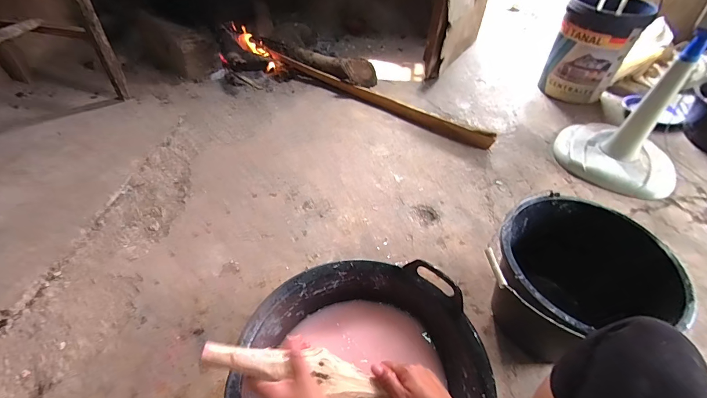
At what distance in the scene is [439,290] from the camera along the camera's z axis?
67.1 centimetres

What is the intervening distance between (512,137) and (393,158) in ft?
1.57

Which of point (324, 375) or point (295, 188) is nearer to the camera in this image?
point (324, 375)

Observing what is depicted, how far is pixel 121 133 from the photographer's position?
49.03 inches

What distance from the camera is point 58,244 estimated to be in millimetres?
915

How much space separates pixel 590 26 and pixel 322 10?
132.3cm

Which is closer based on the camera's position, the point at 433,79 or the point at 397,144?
the point at 397,144

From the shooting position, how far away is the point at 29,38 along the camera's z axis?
147.1 cm

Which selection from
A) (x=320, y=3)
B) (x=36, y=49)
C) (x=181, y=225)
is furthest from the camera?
(x=320, y=3)

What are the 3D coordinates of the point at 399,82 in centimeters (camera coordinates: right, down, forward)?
(20.7, -53.1, 156.9)

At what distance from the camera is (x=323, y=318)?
2.332 ft

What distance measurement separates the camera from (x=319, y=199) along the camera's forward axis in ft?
3.44

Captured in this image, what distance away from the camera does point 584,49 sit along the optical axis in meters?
1.28

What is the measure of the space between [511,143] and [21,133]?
5.849 feet

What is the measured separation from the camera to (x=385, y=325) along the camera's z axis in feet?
2.30

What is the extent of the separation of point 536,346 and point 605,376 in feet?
1.09

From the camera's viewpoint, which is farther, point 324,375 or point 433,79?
point 433,79

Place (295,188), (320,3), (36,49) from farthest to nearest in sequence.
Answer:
(320,3), (36,49), (295,188)

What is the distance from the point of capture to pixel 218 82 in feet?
5.14

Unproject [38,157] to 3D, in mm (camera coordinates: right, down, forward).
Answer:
(-1038, -137, 1139)

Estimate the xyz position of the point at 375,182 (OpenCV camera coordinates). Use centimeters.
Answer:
(7.3, -5.4, 112.1)

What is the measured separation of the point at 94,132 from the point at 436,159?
1.23 meters

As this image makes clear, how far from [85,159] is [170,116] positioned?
33.1cm
